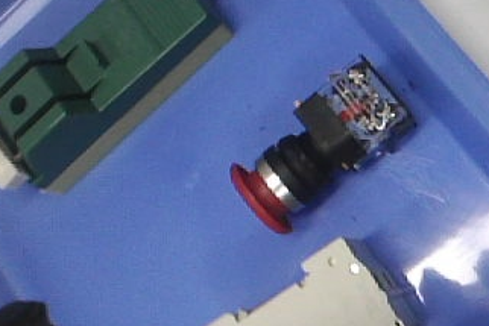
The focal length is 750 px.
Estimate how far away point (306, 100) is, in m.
0.297
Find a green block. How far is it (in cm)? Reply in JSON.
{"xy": [66, 100], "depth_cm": 31.2}
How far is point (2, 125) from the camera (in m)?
0.327
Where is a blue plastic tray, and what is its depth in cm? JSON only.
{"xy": [151, 249], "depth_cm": 34.1}
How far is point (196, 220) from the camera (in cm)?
33.6
